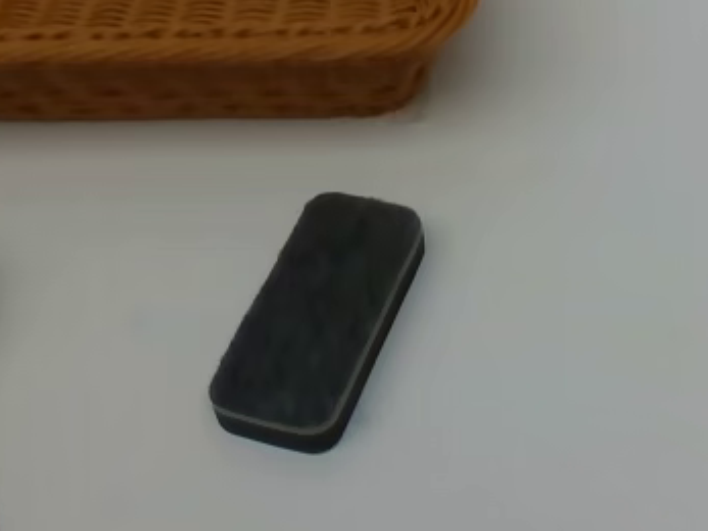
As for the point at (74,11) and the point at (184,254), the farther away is the point at (74,11).
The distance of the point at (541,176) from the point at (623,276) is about 6.4 cm.
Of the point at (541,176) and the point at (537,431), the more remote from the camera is the point at (541,176).
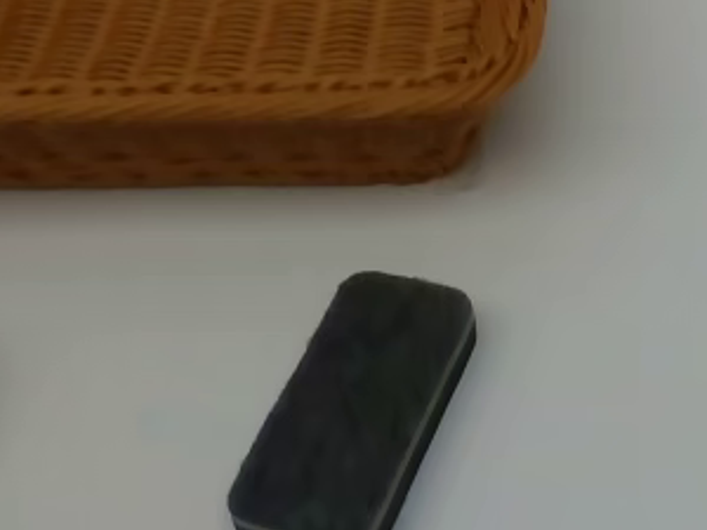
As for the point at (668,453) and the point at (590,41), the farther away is the point at (590,41).
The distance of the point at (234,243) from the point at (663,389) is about 17.9 cm.
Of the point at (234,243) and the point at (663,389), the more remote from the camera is the point at (234,243).
